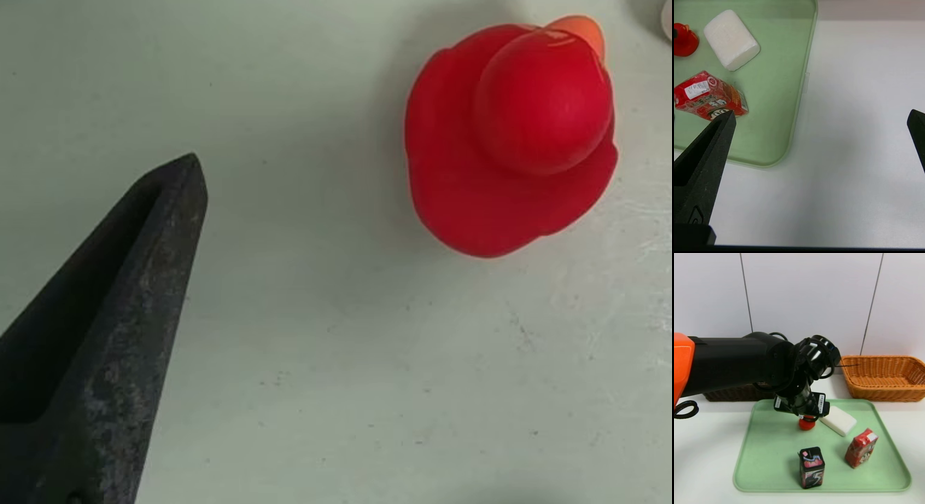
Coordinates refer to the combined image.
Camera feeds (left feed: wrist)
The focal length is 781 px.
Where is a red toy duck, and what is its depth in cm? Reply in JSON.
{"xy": [511, 142], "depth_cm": 14.6}
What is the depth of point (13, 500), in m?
0.066
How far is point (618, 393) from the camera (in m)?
0.194
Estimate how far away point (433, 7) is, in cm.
17.9
